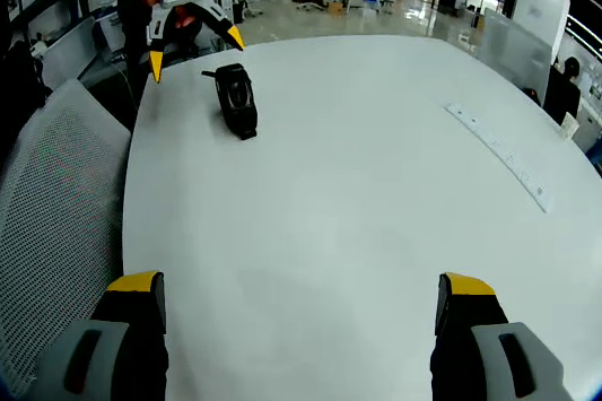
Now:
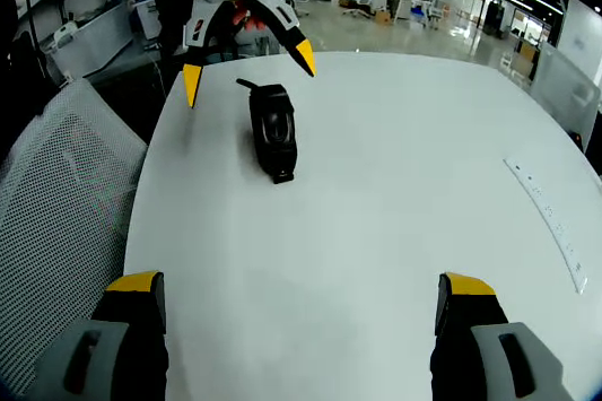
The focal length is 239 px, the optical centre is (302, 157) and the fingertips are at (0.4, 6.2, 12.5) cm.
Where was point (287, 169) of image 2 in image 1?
[250, 126]
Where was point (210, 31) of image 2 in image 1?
[167, 31]
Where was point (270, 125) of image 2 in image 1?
[233, 91]
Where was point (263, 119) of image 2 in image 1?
[228, 89]
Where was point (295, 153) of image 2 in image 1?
[255, 113]
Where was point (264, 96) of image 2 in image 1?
[226, 71]
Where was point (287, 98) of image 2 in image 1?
[245, 72]
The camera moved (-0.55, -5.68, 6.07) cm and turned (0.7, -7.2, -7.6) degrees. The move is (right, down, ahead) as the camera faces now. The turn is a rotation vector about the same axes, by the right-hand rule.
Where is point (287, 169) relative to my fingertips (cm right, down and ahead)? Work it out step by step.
Same point in image 1: (250, 126)
Lens distortion: small
Without the rotation = (250, 126) rotated by (-0.7, 7.2, 7.6) degrees = (285, 125)
Shift in y = 125 − 169 = -44 px
Pixels from centre = 125 − 157 = -32 px
Depth = (focal length × move down − pixels from centre × move ahead) / shift = (239 × (-5.68) − (-32) × 6.07) / (-44) = (-1357.52 − (-194.24)) / (-44) = -1163.28 / (-44) = 26.4 cm
Right of the camera = (x − centre x) × depth / focal length = (287 − 302) × 26.4 / 239 = -1.7 cm
Down from the camera = (y − centre y) × depth / focal length = (169 − 157) × 26.4 / 239 = 1.3 cm
Offset = (right, down, depth) − fingertips = (-1.7, 1.3, 26.4) − (0.4, 6.2, 12.5) = (-2.1, -4.9, 13.9) cm
Would closing now pinch that exact spot? no
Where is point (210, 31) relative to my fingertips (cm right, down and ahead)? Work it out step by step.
Same point in image 1: (167, 31)
Lens distortion: too large to triangulate
Depth ≈ 23.6 cm
Right of the camera ≈ -10.7 cm
Down from the camera ≈ -14.8 cm
Offset = (right, down, depth) − fingertips = (-10.7, -14.8, 23.6) − (0.4, 6.2, 12.5) = (-11.1, -21.0, 11.1) cm
Would closing now pinch that exact spot? no
